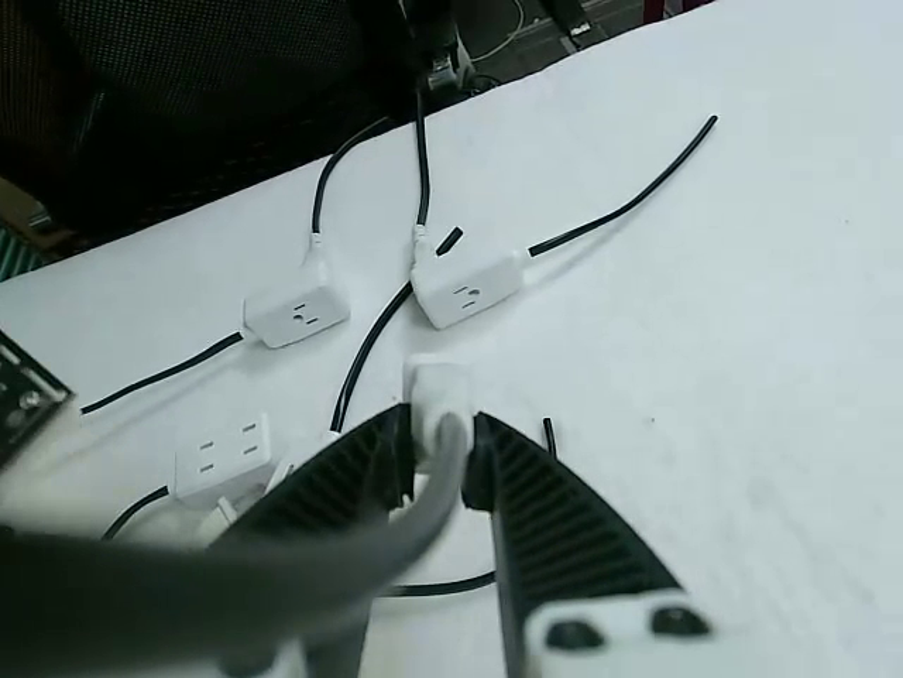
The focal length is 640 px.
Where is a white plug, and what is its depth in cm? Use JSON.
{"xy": [466, 281], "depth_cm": 29.3}
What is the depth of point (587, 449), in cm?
25.7
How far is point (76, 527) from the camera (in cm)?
32.2
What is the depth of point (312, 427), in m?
0.31
